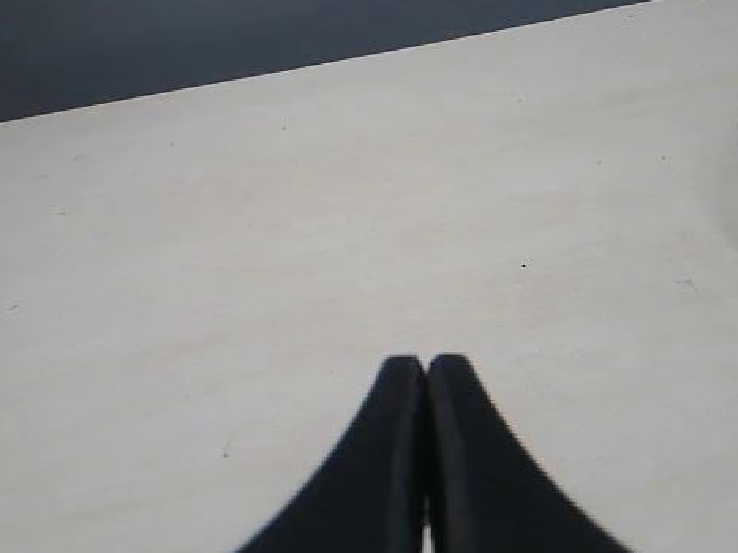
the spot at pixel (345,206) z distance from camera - 503mm
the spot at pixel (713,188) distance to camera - 458mm
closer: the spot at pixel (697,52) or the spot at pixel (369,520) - The spot at pixel (369,520)
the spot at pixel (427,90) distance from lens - 615mm
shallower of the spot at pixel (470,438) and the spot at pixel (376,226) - The spot at pixel (470,438)
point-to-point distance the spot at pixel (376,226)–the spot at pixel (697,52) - 323mm
